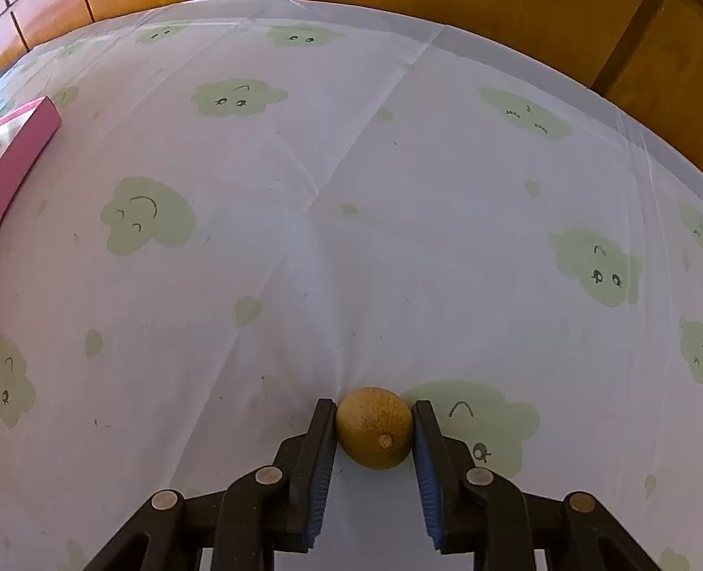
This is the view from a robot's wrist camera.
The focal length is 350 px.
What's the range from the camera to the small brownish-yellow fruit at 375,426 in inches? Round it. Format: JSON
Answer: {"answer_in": 4}
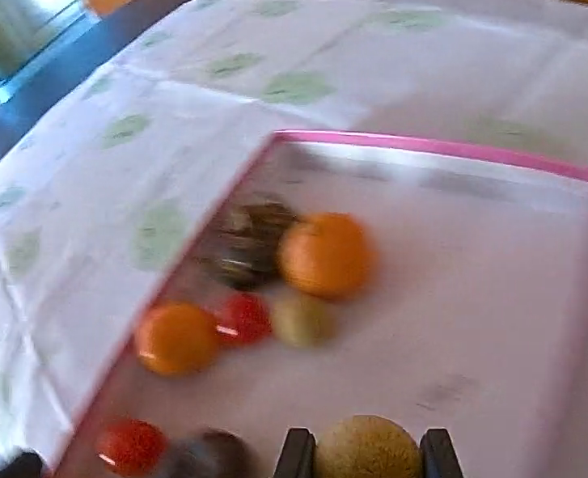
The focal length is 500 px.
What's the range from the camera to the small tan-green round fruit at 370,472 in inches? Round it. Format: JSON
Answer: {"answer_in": 4}
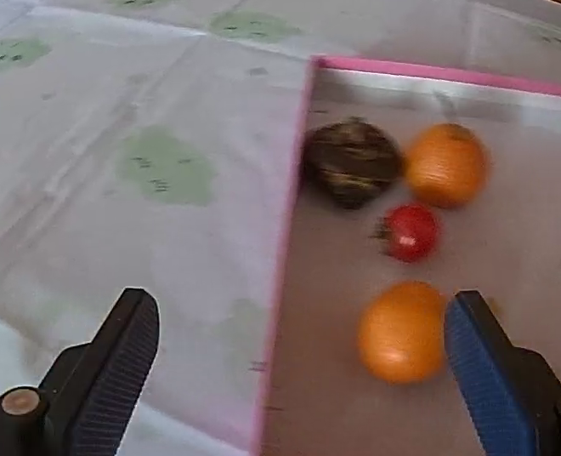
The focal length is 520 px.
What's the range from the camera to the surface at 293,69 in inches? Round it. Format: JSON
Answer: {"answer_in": 13}
